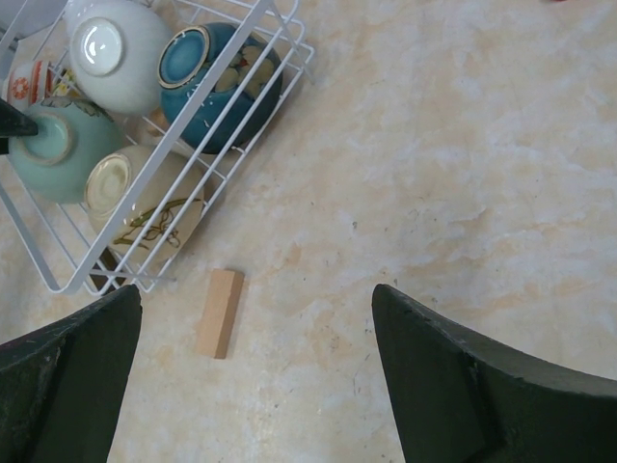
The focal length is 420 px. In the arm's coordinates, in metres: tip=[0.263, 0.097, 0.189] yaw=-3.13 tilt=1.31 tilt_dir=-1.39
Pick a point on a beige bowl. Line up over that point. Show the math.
Beige bowl: pixel (118, 169)
Spot straight below the gripper: (393, 348)
Offset right in the image ≈ -0.198 m
Offset up in the image ≈ 0.156 m
Image right, in the arm's axes = (cos(yaw), sin(yaw)) = (cos(-3.13), sin(-3.13)) = (-1.000, -0.012)
Image up, in the arm's axes = (-sin(yaw), cos(yaw)) = (0.012, -1.000)
Move = offset right · image right + offset up · image up = -0.198 · (-1.000, -0.012) + 0.156 · (0.012, -1.000) = (0.200, -0.154) m
Target = tip + move = (0.263, 0.097) + (0.200, -0.154) = (0.463, -0.057) m
Length of the move = √(0.200² + (-0.154)²) = 0.252 m
Lined up to begin with (within 0.02 m)? 0.252 ≥ 0.02, so no
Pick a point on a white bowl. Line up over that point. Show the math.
White bowl: pixel (120, 38)
Spot straight below the gripper: (393, 348)
Offset right in the image ≈ -0.199 m
Offset up in the image ≈ 0.294 m
Image right, in the arm's axes = (cos(yaw), sin(yaw)) = (cos(-3.13), sin(-3.13)) = (-1.000, -0.012)
Image up, in the arm's axes = (-sin(yaw), cos(yaw)) = (0.012, -1.000)
Move = offset right · image right + offset up · image up = -0.199 · (-1.000, -0.012) + 0.294 · (0.012, -1.000) = (0.203, -0.292) m
Target = tip + move = (0.263, 0.097) + (0.203, -0.292) = (0.466, -0.195) m
Length of the move = √(0.203² + (-0.292)²) = 0.356 m
Lined up to begin with (within 0.02 m)? 0.356 ≥ 0.02, so no
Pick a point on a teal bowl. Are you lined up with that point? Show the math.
Teal bowl: pixel (55, 156)
Spot straight below the gripper: (393, 348)
Offset right in the image ≈ -0.283 m
Offset up in the image ≈ 0.191 m
Image right, in the arm's axes = (cos(yaw), sin(yaw)) = (cos(-3.13), sin(-3.13)) = (-1.000, -0.012)
Image up, in the arm's axes = (-sin(yaw), cos(yaw)) = (0.012, -1.000)
Move = offset right · image right + offset up · image up = -0.283 · (-1.000, -0.012) + 0.191 · (0.012, -1.000) = (0.285, -0.188) m
Target = tip + move = (0.263, 0.097) + (0.285, -0.188) = (0.548, -0.091) m
Length of the move = √(0.285² + (-0.188)²) = 0.341 m
Lined up (within 0.02 m)? 0.341 ≥ 0.02, so no
